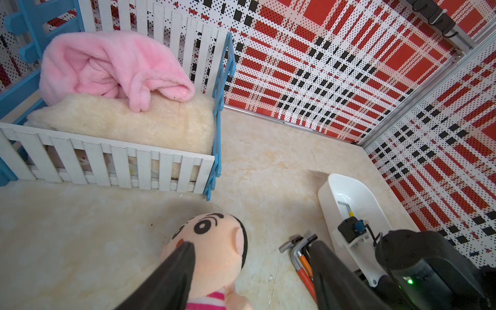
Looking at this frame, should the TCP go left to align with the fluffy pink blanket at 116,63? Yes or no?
yes
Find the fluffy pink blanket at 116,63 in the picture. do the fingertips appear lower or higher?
lower
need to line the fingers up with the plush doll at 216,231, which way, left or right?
left
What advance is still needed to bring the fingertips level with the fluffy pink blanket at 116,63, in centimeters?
approximately 21.0cm
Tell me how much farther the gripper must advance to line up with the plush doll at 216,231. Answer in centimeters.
approximately 8.9cm
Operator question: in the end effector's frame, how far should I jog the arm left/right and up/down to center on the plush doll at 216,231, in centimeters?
4.3cm to the left; 9.1cm down
